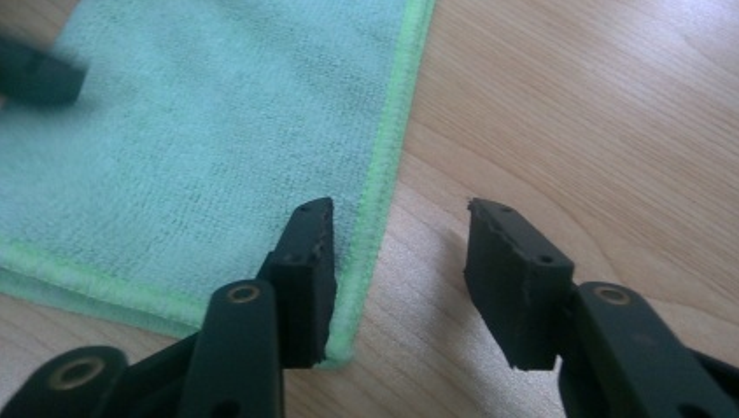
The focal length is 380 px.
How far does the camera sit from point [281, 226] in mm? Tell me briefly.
Around 99 mm.

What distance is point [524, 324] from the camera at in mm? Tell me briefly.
Its depth is about 71 mm.

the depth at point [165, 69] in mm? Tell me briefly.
119 mm, roughly.

